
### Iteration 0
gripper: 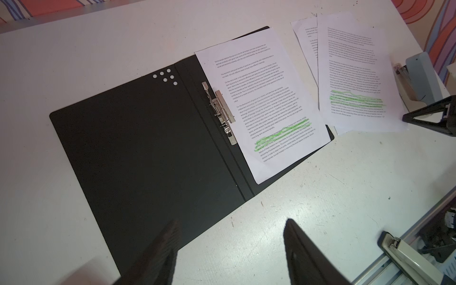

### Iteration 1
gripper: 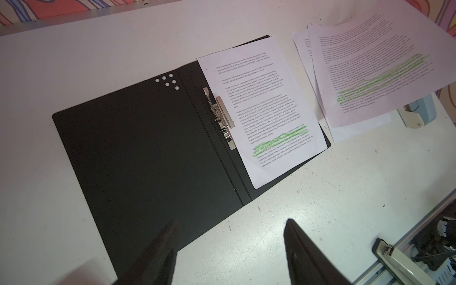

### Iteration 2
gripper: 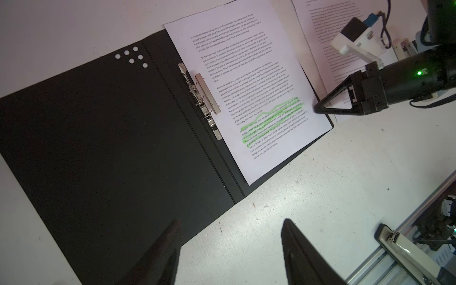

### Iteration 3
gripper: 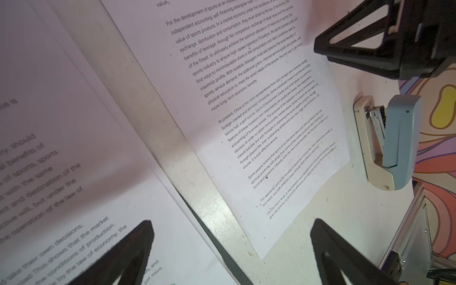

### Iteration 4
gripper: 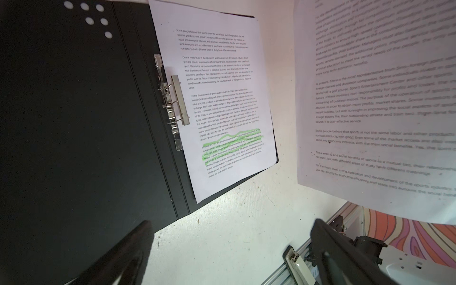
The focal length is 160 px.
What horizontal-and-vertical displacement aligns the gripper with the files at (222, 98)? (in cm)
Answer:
left 0.9 cm, up 1.8 cm
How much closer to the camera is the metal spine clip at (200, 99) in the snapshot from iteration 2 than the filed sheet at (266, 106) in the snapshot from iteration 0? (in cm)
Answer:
8.0 cm
